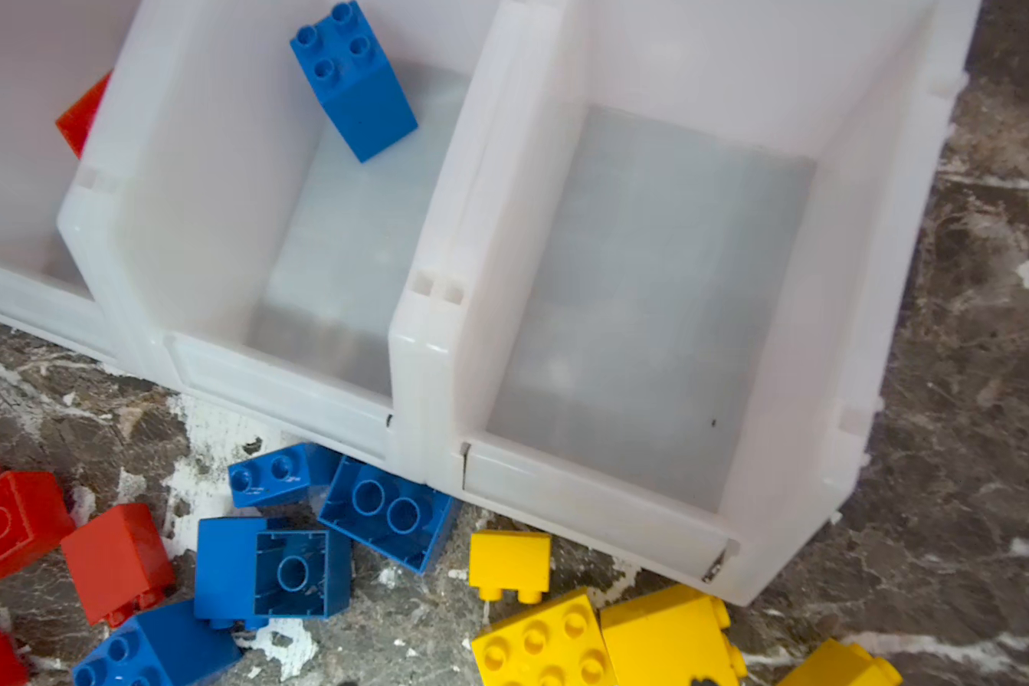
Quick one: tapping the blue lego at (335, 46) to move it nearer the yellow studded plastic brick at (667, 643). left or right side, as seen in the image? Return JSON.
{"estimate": "left"}

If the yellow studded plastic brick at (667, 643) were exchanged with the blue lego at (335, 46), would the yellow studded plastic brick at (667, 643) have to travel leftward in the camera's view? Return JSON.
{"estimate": "yes"}

